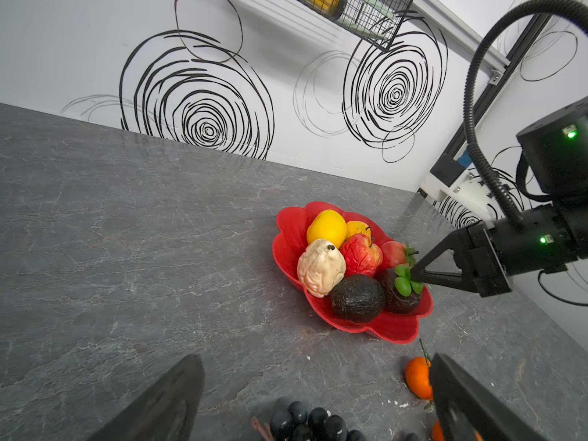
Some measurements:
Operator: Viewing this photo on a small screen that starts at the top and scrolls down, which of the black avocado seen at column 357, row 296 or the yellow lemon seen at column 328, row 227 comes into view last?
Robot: The black avocado
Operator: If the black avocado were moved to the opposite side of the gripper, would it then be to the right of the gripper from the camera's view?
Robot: No
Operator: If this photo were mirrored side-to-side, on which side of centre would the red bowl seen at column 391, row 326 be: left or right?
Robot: Left
